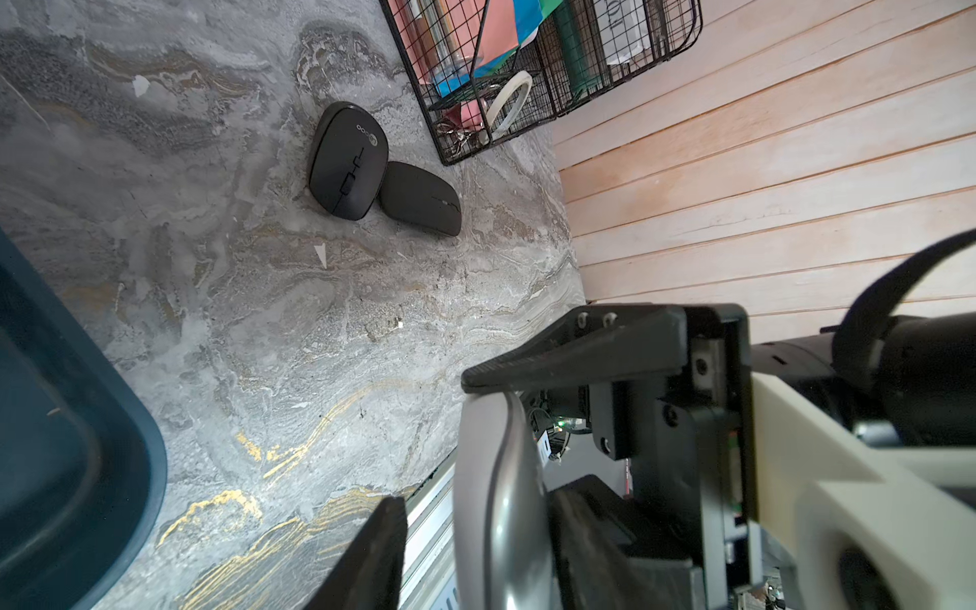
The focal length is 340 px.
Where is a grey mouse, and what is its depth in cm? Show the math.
Location: (351, 149)
Endpoints: (330, 212), (364, 109)
Apparent span = sqrt((364 - 330)^2 + (212 - 109)^2) = 108 px
Real span ≈ 8.8 cm
Depth = focal length * real span / apparent span = 340 * 8.8 / 108 = 27.7 cm
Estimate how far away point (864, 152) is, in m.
0.491
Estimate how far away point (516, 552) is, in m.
0.072
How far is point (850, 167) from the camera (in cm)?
50.4
